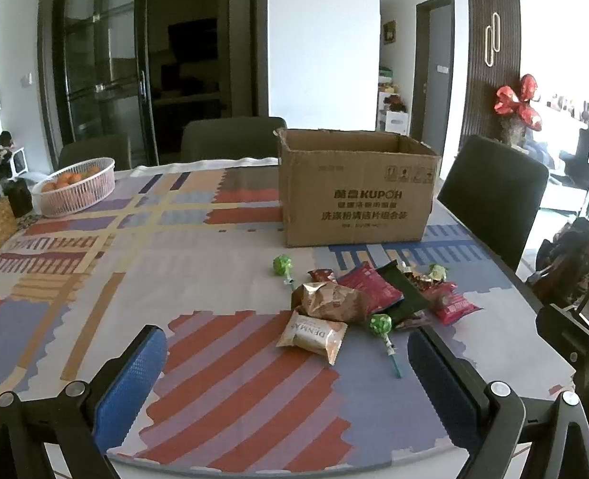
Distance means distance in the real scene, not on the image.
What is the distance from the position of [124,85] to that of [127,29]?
1.254ft

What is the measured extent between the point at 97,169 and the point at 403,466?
2.925 ft

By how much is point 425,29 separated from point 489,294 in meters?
3.78

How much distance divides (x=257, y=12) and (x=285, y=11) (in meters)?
0.15

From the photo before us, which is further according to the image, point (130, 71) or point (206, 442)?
point (130, 71)

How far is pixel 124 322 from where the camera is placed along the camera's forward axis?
0.992 ft

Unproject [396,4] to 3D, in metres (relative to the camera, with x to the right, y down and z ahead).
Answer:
(1.468, -3.337, 2.982)

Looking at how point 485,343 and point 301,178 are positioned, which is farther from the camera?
point 301,178

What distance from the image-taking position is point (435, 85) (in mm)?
2935

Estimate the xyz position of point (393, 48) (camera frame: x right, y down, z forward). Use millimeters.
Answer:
(1455, -2775, 3418)

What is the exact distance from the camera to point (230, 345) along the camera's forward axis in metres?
0.29

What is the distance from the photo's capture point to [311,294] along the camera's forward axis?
0.29 meters

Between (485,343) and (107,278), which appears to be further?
(107,278)

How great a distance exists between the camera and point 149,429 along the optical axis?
7.65 inches

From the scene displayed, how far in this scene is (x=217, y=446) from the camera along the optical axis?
7.51 inches

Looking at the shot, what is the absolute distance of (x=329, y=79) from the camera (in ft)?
4.59

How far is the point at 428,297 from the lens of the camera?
1.113ft

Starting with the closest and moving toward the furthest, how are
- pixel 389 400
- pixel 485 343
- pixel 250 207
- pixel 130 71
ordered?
pixel 389 400 < pixel 485 343 < pixel 250 207 < pixel 130 71

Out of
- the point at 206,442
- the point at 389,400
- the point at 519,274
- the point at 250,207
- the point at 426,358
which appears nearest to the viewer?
the point at 426,358

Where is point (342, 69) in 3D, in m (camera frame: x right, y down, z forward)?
(0.262, -0.916, 1.372)

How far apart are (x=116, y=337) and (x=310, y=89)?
1500 millimetres

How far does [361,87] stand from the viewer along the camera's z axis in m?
1.43

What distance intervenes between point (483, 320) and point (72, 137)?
7.573ft
